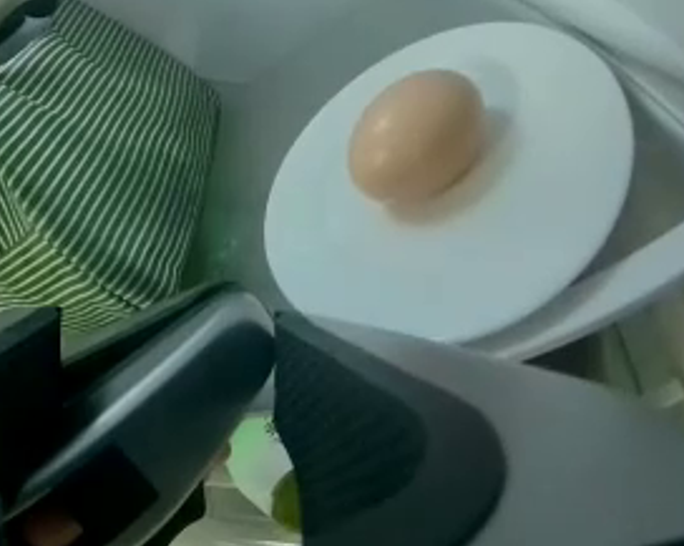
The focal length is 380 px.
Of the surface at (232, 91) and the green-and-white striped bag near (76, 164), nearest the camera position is the green-and-white striped bag near (76, 164).
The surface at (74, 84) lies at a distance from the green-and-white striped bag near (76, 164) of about 0.06 metres.
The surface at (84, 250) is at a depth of 0.16 metres.
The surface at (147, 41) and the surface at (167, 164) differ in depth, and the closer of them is the surface at (167, 164).
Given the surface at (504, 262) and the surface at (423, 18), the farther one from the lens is the surface at (423, 18).
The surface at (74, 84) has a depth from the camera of 0.17 metres.
